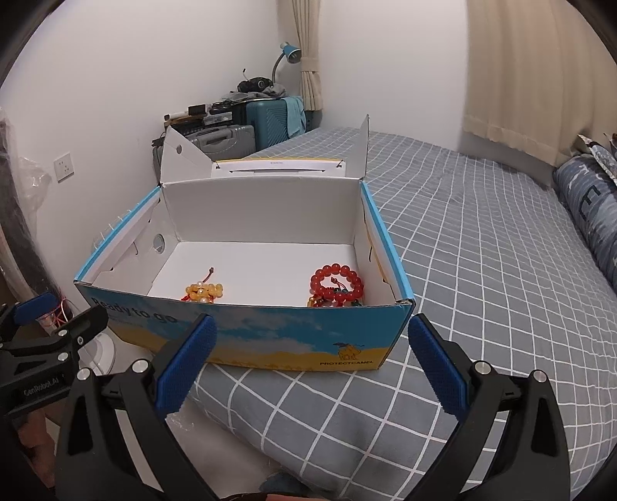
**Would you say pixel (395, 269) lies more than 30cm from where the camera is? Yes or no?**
No

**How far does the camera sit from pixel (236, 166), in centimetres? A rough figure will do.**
It's 56cm away.

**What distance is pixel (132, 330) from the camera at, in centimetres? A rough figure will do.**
Somewhere near 20cm.

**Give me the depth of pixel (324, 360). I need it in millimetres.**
209mm from the camera.

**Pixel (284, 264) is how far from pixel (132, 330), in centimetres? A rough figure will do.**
About 24cm apart.

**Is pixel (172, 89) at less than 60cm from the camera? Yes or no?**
No

